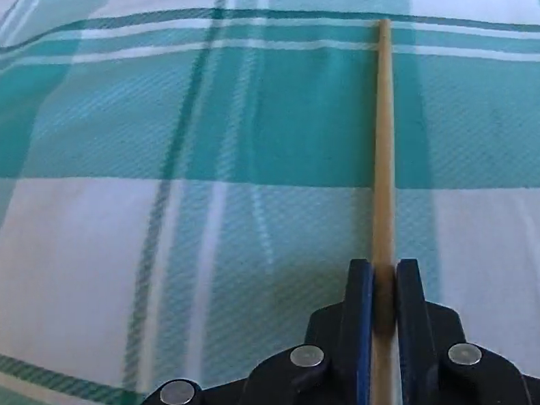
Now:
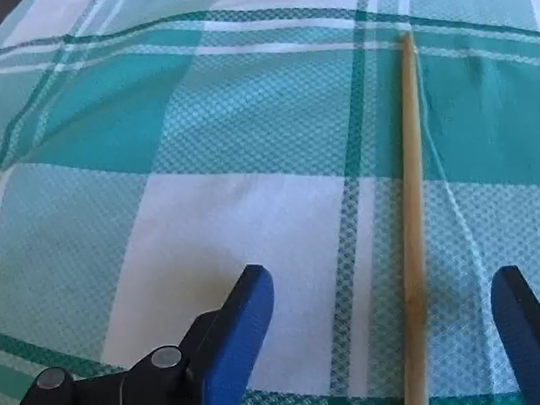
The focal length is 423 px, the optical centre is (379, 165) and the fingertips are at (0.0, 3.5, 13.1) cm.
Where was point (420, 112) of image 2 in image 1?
[245, 110]
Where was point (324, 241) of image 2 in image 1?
[133, 242]
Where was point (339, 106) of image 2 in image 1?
[173, 108]
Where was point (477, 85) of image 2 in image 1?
[316, 78]
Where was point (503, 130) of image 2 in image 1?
[333, 127]
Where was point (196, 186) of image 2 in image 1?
[47, 189]
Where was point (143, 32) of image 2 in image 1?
[35, 43]
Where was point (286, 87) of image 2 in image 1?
[132, 92]
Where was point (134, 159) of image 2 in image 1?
[9, 165]
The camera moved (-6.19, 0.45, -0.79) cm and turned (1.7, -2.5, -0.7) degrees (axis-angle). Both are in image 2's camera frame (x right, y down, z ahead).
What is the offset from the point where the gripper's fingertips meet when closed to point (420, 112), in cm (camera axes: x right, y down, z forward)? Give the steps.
In image 1: (245, 110)
Lens distortion: small
With the camera's turn undone = (245, 110) rotated by (-1.7, 2.5, 0.7) degrees = (266, 122)
Disparity in x = 266 - 420 = -154 px
Pixels from centre = 266 - 379 = -113 px
Depth = (focal length * move right - pixels from centre * move ahead) / disparity = (423 * (-6.19) - (-113) * (-0.79)) / (-154) = (-2618.37 - 89.27) / (-154) = -2707.64 / (-154) = 17.6 cm
Right of the camera = (x - centre x) * depth / focal length = (420 - 379) * 17.6 / 423 = 1.7 cm
Down from the camera = (y - centre y) * depth / focal length = (112 - 165) * 17.6 / 423 = -2.2 cm
Offset = (right, down, depth) - fingertips = (1.7, -2.2, 17.6) - (0.0, 3.5, 13.1) = (1.7, -5.7, 4.5) cm
Would the fingertips close on that exact spot? no
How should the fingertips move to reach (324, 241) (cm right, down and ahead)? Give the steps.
In image 1: (133, 242)
Lens distortion: too large to triangulate
Estimated depth ≈ 13.7 cm
Right of the camera = (x - centre x) * depth / focal length = (324 - 379) * 13.7 / 423 = -1.8 cm
Down from the camera = (y - centre y) * depth / focal length = (241 - 165) * 13.7 / 423 = 2.5 cm
Offset = (right, down, depth) - fingertips = (-1.8, 2.5, 13.7) - (0.0, 3.5, 13.1) = (-1.8, -1.0, 0.6) cm
Would the fingertips close on that exact spot? maybe
